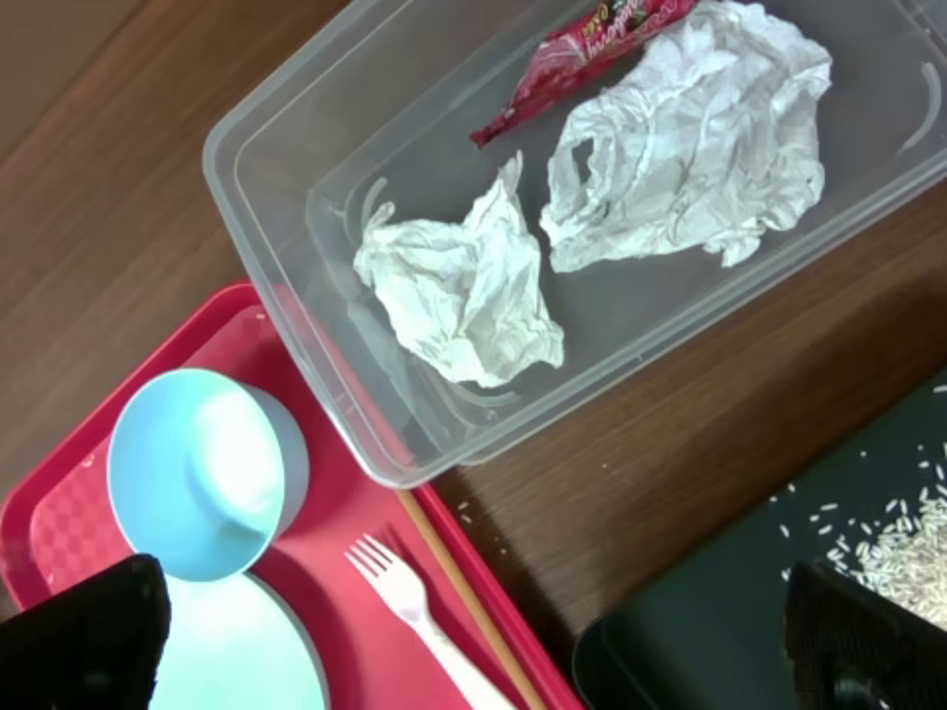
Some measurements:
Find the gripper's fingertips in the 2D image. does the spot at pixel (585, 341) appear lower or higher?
Higher
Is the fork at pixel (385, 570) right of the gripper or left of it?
Left
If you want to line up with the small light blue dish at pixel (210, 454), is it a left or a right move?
Left
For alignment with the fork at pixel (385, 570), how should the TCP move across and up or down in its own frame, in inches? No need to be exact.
Left: 2 in, then down: 7 in
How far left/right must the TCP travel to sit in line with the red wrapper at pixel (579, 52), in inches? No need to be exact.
Right: 2 in
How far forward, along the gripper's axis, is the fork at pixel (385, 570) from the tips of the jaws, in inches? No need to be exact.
8 in
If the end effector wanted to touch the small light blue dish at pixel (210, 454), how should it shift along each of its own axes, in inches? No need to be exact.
Left: 7 in, then down: 6 in, then forward: 10 in
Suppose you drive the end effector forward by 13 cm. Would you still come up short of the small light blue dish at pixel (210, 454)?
Yes
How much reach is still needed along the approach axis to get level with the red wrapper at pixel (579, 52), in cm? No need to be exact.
28 cm
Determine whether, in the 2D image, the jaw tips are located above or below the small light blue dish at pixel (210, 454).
Below
